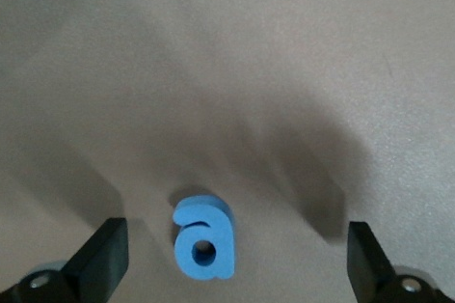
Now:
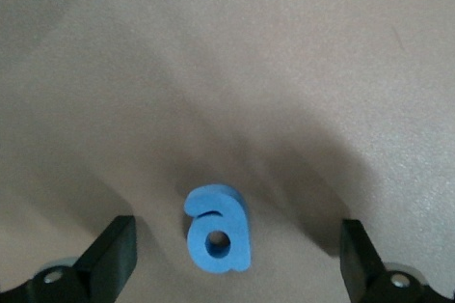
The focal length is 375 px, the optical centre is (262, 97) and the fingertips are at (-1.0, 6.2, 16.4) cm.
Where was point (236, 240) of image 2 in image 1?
[221, 249]
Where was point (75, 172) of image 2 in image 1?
[74, 164]
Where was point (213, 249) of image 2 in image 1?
[199, 257]
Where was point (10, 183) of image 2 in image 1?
[9, 172]
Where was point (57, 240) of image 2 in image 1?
[53, 230]
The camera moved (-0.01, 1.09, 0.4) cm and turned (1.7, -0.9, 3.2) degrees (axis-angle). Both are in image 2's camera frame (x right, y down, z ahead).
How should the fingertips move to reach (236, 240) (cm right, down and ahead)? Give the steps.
In image 1: (221, 249)
Lens distortion: small
With the camera's turn undone = (221, 249) rotated by (-1.7, 0.9, -3.2) degrees = (235, 264)
Shift in y = 264 - 240 = 24 px
Pixels from centre = 264 - 97 = 167 px
Depth = (focal length × move down - pixels from centre × move ahead) / shift = (375 × 1.09 - 167 × 0.4) / 24 = (408.75 - 66.8) / 24 = 341.95 / 24 = 14.2 cm
Right of the camera = (x - centre x) × depth / focal length = (236 - 262) × 14.2 / 375 = -1.0 cm
Down from the camera = (y - centre y) × depth / focal length = (240 - 97) × 14.2 / 375 = 5.4 cm
From the fingertips = (right, down, depth) - fingertips = (-1.0, 5.4, 14.2) - (-1.0, 6.2, 16.4) = (0.0, -0.8, -2.2) cm
Between the fingers? yes
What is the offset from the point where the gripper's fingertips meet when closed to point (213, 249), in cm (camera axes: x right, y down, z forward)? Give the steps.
In image 1: (199, 257)
Lens distortion: small
With the camera's turn undone = (199, 257) rotated by (-1.7, 0.9, -3.2) degrees = (214, 273)
Shift in y = 273 - 249 = 24 px
Pixels from centre = 273 - 97 = 176 px
Depth = (focal length × move down - pixels from centre × move ahead) / shift = (375 × 1.09 - 176 × 0.4) / 24 = (408.75 - 70.4) / 24 = 338.35 / 24 = 14.1 cm
Right of the camera = (x - centre x) × depth / focal length = (213 - 262) × 14.1 / 375 = -1.8 cm
Down from the camera = (y - centre y) × depth / focal length = (249 - 97) × 14.1 / 375 = 5.7 cm
From the fingertips = (right, down, depth) - fingertips = (-1.8, 5.7, 14.1) - (-1.0, 6.2, 16.4) = (-0.8, -0.5, -2.3) cm
Between the fingers? yes
